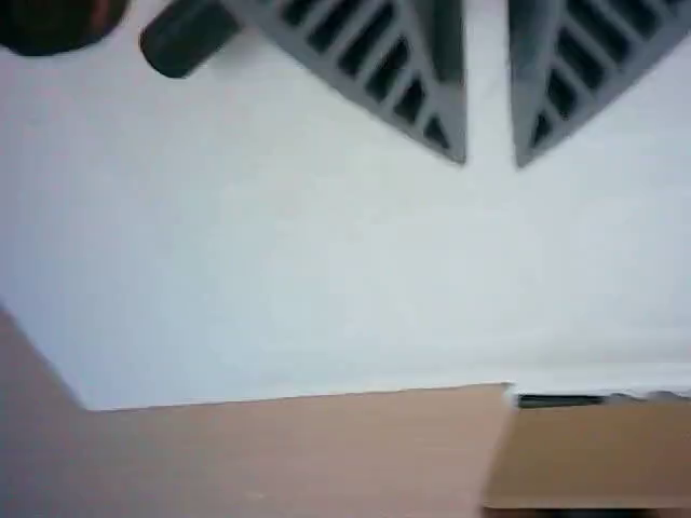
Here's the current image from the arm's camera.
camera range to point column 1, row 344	23 cm.
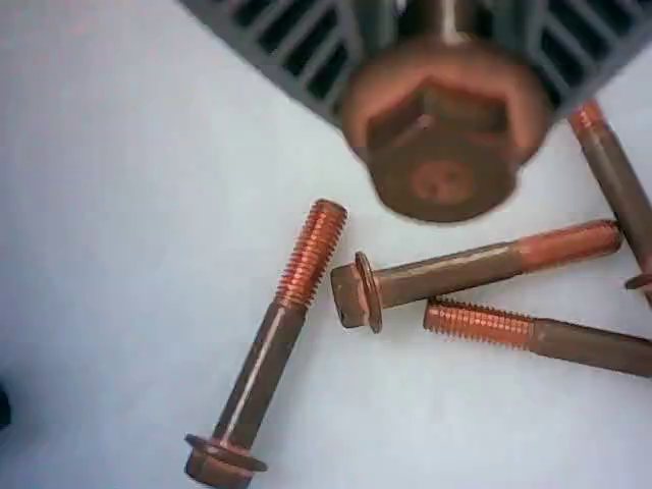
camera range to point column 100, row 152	27 cm.
